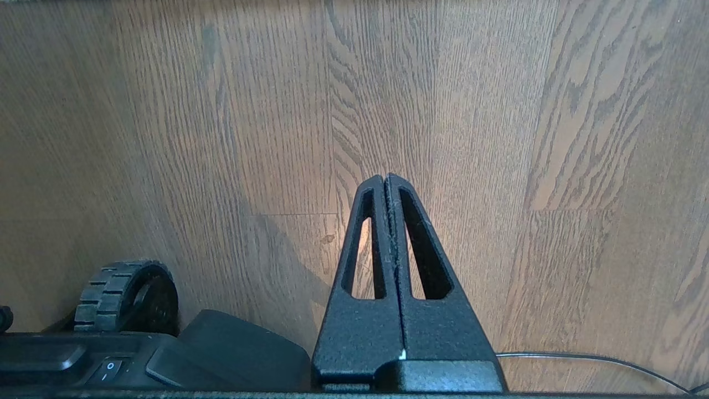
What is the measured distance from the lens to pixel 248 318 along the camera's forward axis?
0.566m

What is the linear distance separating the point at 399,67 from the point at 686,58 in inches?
12.56

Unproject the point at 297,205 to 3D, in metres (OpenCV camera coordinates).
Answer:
(-0.078, 0.006, 0.484)

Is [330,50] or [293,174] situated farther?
[293,174]

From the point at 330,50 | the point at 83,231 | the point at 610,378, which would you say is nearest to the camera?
the point at 330,50

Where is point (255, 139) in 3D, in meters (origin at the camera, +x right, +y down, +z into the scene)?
(-0.126, -0.078, 0.451)

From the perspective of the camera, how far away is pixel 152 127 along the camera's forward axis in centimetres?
45.0

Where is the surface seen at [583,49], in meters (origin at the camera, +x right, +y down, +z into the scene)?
(0.254, -0.168, 0.393)

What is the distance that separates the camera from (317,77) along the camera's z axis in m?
0.418

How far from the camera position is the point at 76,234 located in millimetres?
519

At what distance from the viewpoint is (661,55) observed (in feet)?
1.295

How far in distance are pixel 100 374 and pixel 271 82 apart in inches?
13.69

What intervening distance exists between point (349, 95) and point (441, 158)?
13.7 cm

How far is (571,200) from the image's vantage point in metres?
0.462

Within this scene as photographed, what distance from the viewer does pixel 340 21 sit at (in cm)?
39.3

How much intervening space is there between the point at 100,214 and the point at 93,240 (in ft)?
0.156

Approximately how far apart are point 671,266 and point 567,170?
23.3 cm

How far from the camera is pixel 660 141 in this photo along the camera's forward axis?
0.433 metres

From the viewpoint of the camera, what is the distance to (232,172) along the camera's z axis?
0.470 m

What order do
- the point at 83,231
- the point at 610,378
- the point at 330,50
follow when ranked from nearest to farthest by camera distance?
the point at 330,50
the point at 83,231
the point at 610,378

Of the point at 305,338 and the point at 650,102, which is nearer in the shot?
the point at 650,102

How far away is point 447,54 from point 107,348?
0.475 m

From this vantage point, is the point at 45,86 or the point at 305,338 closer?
the point at 45,86
